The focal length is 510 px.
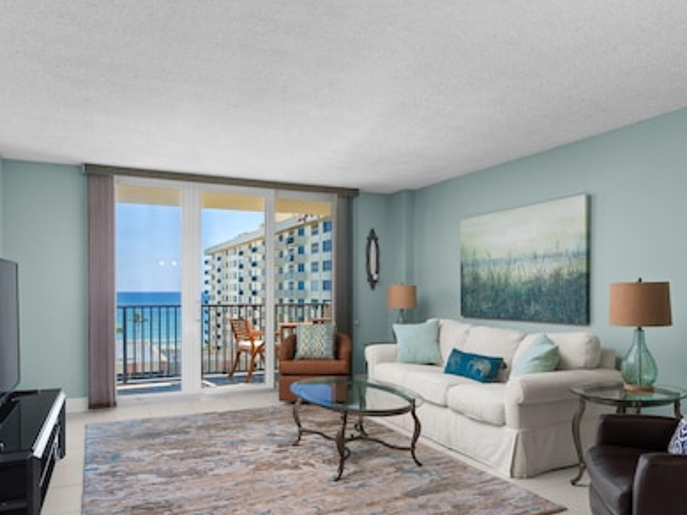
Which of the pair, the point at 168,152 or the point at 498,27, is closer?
the point at 498,27

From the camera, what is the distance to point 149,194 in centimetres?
558

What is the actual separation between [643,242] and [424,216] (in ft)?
9.40

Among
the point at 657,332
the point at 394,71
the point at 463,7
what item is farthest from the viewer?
the point at 657,332

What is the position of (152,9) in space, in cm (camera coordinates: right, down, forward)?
(-86, -110, 237)

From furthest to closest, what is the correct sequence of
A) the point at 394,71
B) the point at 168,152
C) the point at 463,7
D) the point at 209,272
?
the point at 209,272, the point at 168,152, the point at 394,71, the point at 463,7

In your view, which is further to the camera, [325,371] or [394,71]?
[325,371]

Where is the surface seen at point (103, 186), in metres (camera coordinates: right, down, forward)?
(-2.43, -0.71, 5.19)

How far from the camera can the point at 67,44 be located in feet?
8.81

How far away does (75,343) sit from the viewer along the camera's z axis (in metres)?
5.06

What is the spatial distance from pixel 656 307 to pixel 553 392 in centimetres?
81

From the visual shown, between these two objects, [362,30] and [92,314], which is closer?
[362,30]

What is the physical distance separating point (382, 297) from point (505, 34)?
442cm

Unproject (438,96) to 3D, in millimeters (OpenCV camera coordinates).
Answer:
(616, -1034, 3401)

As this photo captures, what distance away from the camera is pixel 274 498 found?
2899mm

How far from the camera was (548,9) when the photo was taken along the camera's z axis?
2391 millimetres

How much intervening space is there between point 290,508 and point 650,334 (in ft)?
9.49

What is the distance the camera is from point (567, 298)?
4384 mm

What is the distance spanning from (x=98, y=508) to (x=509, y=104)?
3.61 m

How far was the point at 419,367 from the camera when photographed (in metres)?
4.86

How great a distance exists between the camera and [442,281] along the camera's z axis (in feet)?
19.8

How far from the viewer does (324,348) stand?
5.51 metres

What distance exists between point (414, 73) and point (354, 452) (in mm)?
2631
